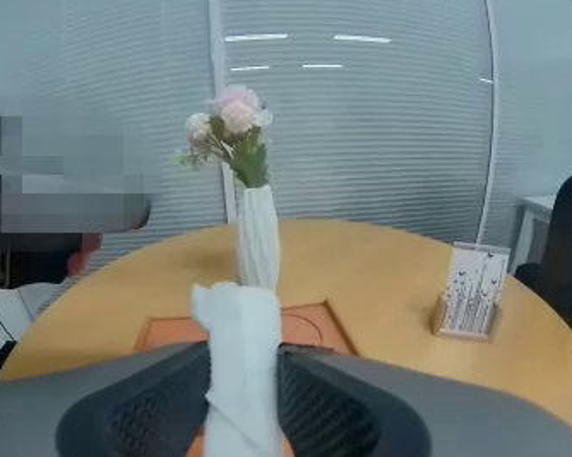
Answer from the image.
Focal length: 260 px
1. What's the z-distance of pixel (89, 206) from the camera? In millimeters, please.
Maybe 108 mm.
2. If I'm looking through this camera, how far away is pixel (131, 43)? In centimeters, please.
It's roughly 65.1 cm from the lens.
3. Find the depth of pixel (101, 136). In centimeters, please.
The camera is 73.6 cm from pixel (101, 136).
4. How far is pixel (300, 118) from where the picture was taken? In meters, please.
The depth is 0.846 m.
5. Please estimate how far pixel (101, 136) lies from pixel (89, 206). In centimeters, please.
Around 88.9 cm.
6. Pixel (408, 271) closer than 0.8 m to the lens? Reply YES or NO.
YES.
